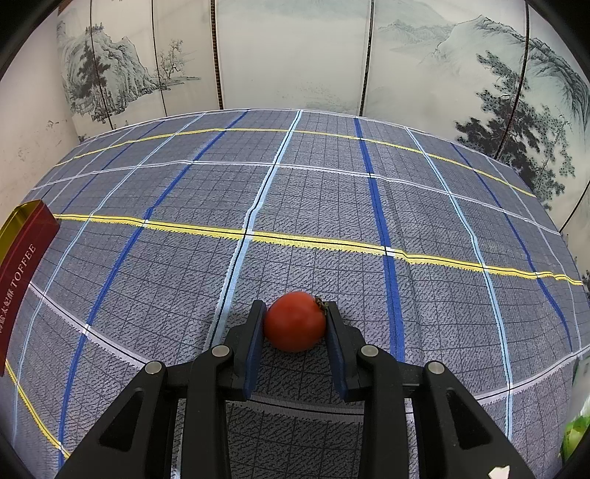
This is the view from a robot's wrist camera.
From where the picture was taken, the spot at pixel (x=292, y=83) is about 23.1 inches away.
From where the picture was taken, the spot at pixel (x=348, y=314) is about 5.0 inches away.
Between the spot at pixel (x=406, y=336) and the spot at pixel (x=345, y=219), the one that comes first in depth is the spot at pixel (x=406, y=336).
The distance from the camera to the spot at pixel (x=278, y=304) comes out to 4.1 inches.
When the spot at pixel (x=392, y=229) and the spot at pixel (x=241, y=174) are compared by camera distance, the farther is the spot at pixel (x=241, y=174).
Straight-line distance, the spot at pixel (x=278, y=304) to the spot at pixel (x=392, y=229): 4.7 inches.
